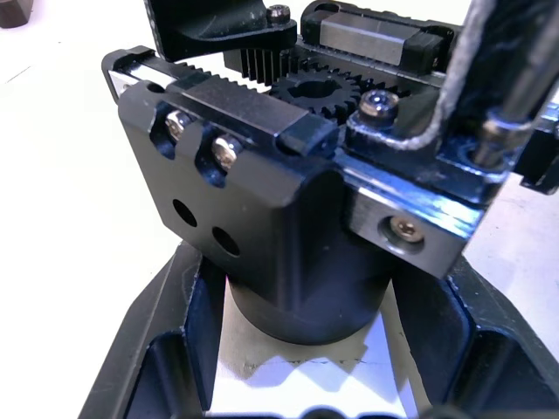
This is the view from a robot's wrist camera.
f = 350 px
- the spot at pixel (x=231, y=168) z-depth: 2 in.
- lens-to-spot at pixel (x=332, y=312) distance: 3 in.
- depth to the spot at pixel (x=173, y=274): 3 in.
